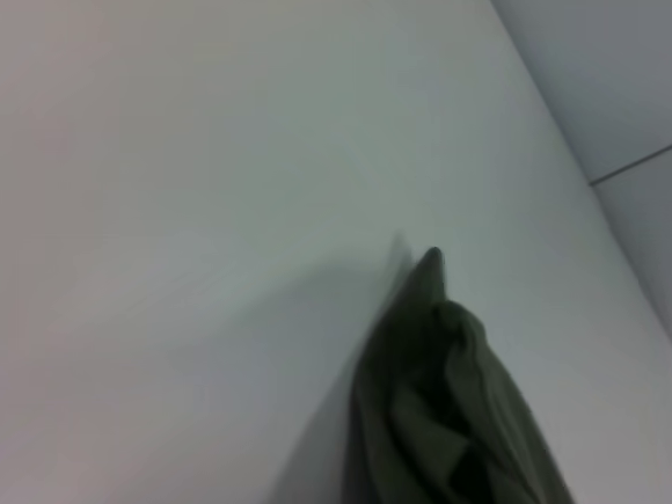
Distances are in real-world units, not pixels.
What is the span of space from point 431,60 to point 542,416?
28.4 cm

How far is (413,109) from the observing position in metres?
0.464

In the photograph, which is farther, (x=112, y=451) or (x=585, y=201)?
(x=585, y=201)

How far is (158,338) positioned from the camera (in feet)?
0.626

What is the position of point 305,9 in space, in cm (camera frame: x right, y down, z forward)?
(-1.6, -13.0, 38.1)

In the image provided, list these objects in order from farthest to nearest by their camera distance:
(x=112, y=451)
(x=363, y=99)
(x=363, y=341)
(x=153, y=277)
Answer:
(x=363, y=99) → (x=363, y=341) → (x=153, y=277) → (x=112, y=451)

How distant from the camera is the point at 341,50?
400mm

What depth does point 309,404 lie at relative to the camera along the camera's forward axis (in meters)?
0.235

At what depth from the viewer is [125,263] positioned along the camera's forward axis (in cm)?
19.3

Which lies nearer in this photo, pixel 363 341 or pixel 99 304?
pixel 99 304

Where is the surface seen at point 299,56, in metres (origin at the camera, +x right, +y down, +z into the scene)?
(-0.018, -0.097, 0.348)

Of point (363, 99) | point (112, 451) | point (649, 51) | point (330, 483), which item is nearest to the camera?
point (112, 451)

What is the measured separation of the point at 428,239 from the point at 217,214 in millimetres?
178

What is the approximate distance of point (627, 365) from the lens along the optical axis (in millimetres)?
674

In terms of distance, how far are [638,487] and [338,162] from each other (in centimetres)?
37.3

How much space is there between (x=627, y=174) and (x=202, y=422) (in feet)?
2.729

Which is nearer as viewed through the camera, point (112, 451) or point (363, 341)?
point (112, 451)

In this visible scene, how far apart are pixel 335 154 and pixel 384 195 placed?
1.62 inches

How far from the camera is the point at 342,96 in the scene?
0.373m

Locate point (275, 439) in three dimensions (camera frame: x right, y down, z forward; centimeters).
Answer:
(-1.8, 5.7, 21.3)

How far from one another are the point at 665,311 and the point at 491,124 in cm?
47.8

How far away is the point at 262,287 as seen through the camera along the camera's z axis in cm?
23.9

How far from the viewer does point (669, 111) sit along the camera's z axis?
33.81 inches
